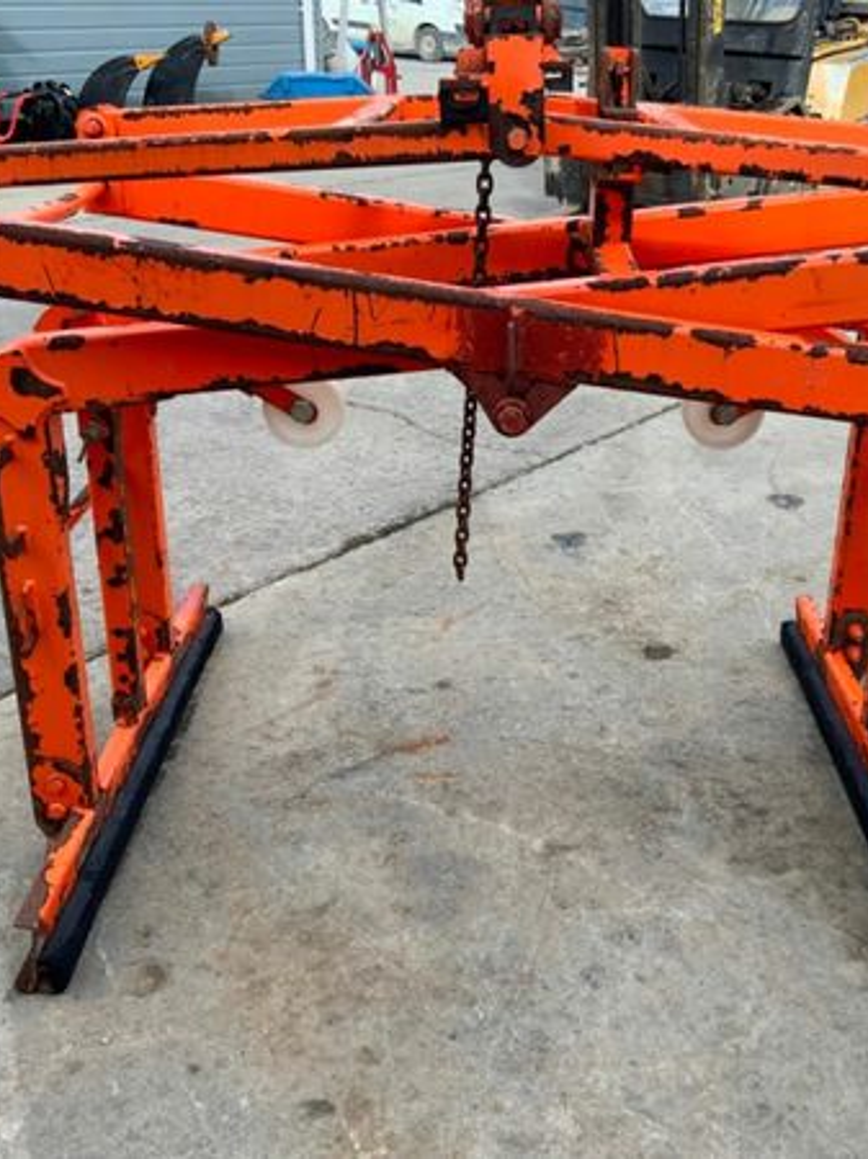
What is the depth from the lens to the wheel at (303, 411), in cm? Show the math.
Opposite edges: (262, 412), (345, 412)
True span parallel to the image plane ≈ 15.4 cm
Span in the image = 345 − 262 = 83 px
Focal length ≈ 1290 px
Distance from the camera = focal length × true span ÷ span in the image = 1290 × 15.4 ÷ 83 = 239.3 cm
